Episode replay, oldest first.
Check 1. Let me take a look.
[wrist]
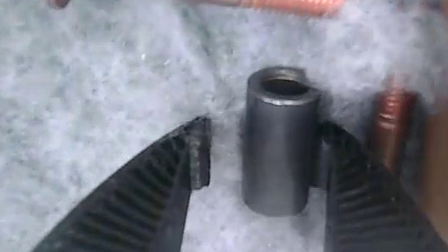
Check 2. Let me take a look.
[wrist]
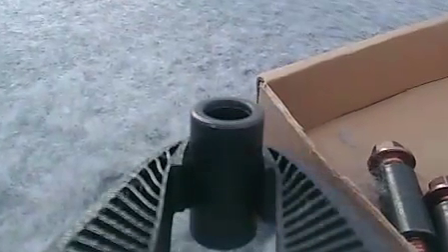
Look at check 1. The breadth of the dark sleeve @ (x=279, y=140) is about 2.1 centimeters.
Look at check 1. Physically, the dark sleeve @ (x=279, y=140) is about 3.8 centimeters in length.
